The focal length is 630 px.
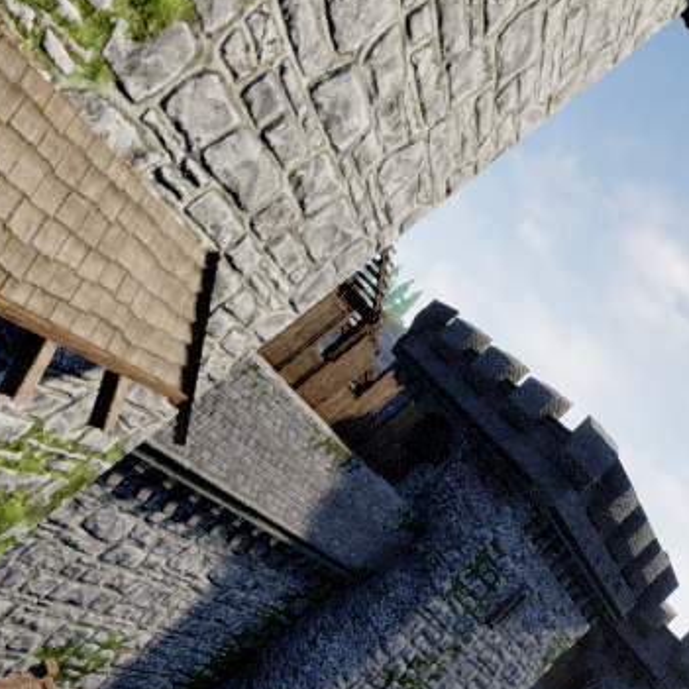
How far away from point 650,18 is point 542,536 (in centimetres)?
1861

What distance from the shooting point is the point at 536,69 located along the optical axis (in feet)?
26.5

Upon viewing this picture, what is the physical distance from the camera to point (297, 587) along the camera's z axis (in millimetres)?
21823

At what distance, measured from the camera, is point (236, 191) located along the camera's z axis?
20.9ft

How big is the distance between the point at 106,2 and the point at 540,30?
220 inches

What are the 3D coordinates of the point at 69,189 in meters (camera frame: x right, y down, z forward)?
(-2.10, -1.22, 4.83)

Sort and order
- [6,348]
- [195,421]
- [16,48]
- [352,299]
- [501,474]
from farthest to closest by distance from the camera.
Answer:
[501,474] → [352,299] → [195,421] → [6,348] → [16,48]

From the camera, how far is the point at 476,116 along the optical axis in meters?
8.04

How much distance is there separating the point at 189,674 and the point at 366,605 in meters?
5.69

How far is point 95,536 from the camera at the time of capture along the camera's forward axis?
1478 centimetres

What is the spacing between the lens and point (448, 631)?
23554mm

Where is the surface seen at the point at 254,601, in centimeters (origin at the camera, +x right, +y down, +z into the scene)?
(-263, 749, 2077)

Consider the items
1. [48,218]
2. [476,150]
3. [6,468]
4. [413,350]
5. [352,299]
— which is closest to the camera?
[48,218]

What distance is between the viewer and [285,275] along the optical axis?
8.23m

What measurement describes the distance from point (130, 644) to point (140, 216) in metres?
15.9

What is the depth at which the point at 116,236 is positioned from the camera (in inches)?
216

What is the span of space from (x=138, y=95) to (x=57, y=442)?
477 cm

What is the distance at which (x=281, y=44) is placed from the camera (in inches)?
205

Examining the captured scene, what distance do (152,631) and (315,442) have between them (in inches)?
280

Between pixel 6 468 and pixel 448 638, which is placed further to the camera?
pixel 448 638

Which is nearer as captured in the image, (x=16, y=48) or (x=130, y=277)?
(x=16, y=48)

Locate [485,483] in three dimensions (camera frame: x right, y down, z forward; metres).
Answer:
(5.16, 4.80, 23.51)

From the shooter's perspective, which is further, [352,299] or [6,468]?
[352,299]
